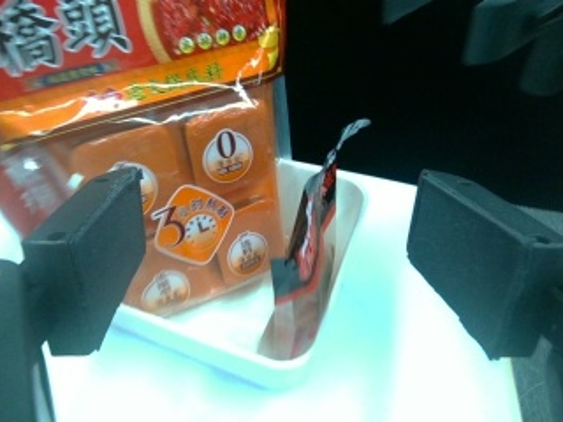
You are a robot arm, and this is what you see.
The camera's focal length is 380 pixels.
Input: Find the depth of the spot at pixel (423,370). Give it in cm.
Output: approximately 28.3 centimetres
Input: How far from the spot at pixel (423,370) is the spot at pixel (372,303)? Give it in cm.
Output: approximately 6.1 centimetres
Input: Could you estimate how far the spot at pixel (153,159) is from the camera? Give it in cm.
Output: approximately 22.6 centimetres
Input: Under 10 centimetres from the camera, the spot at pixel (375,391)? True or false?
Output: false
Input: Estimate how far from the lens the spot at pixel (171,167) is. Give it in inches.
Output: approximately 9.2 inches
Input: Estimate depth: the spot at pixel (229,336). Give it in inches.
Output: approximately 11.1 inches
